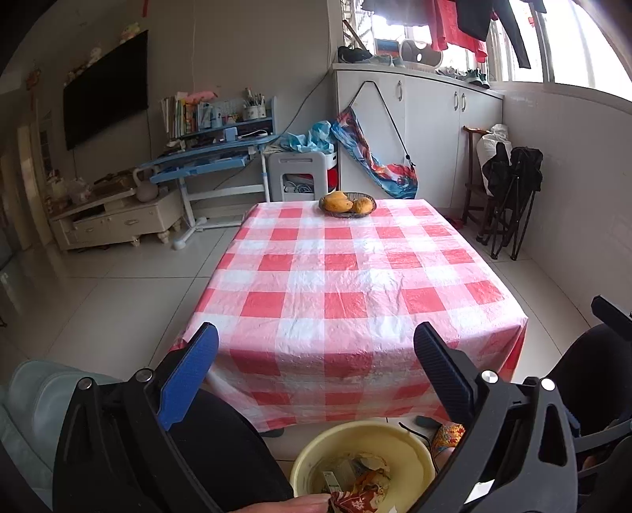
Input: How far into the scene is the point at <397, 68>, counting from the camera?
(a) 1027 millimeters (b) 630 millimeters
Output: a
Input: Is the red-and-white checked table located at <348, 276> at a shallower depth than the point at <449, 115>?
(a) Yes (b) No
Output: a
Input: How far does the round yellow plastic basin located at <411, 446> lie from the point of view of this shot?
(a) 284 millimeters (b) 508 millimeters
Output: a
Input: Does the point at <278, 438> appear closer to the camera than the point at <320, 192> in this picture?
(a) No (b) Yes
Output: b
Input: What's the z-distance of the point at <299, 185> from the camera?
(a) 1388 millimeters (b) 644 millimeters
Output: a
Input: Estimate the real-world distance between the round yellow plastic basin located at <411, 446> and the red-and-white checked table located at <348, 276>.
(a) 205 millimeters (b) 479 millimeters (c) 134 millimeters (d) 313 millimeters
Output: d
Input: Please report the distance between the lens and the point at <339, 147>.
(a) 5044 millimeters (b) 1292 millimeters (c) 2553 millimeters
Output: b
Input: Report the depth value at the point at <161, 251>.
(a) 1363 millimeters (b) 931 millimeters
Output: a
